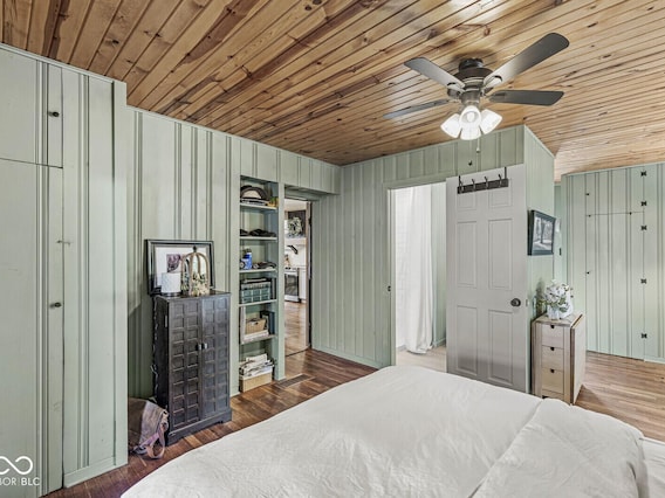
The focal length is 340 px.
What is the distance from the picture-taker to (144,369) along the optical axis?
112 inches

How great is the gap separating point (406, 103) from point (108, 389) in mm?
2916

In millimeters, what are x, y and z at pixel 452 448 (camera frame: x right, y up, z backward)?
(480, -794, -1317)

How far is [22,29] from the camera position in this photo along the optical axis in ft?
5.90

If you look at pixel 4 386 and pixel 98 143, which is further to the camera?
pixel 98 143

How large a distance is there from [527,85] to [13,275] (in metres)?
3.39

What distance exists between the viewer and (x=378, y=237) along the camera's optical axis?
163 inches

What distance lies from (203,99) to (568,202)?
16.8ft

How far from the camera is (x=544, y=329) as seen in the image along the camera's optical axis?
3.00 metres

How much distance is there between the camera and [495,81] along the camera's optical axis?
176 centimetres

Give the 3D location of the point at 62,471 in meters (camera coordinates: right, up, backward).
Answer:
(-1.62, -1.34, -2.08)

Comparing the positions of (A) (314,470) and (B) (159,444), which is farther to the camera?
(B) (159,444)

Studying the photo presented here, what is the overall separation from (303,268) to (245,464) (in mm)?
7604

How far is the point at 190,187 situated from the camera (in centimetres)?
313

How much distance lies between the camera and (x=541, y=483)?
3.46ft

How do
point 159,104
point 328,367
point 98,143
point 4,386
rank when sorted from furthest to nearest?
1. point 328,367
2. point 159,104
3. point 98,143
4. point 4,386

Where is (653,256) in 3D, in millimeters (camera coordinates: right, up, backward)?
(4224, -100, -4235)

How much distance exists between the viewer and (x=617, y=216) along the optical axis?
4507mm

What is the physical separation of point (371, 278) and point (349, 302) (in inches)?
19.5

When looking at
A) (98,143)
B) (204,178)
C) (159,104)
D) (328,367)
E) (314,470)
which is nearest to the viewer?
(314,470)

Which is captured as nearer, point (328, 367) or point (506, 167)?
point (506, 167)

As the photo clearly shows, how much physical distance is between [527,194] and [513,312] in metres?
1.08

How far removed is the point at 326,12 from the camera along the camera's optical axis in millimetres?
1614
